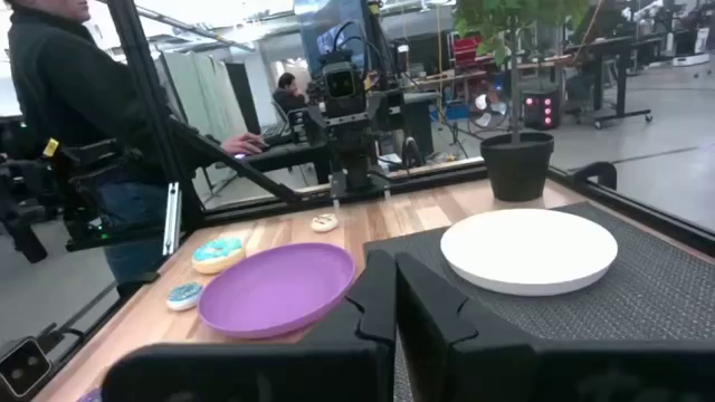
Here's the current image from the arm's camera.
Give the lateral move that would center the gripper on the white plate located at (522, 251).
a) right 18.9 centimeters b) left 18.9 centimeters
a) right 18.9 centimeters

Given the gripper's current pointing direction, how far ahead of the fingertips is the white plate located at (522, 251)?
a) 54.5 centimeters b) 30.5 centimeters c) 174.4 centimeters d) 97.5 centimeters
b) 30.5 centimeters

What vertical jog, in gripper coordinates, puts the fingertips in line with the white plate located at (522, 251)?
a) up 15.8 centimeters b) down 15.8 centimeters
b) down 15.8 centimeters

